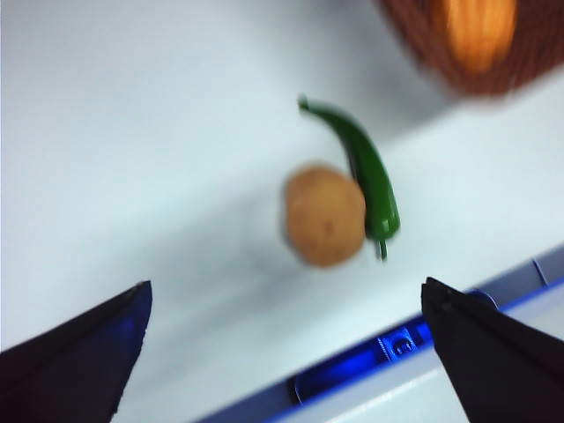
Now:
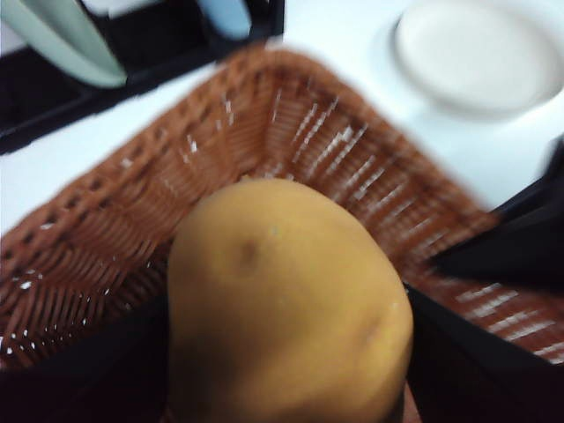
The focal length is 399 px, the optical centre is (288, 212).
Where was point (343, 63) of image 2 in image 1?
out of view
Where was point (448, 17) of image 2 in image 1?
out of view
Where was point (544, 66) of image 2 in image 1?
out of view
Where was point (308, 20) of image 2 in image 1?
out of view
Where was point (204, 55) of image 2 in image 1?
out of view
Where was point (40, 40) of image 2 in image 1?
out of view
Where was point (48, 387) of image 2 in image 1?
on the gripper
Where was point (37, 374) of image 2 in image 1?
on the gripper
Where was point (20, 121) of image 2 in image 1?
out of view
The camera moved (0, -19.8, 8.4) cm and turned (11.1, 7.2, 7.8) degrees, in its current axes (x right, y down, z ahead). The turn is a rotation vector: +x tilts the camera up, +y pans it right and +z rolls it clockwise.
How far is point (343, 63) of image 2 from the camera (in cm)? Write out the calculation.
Match in image 1: out of view, so can't triangulate
Depth: about 49.3 cm
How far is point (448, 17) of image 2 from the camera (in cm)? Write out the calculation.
Match in image 1: out of view, so can't triangulate
Depth: about 53.3 cm
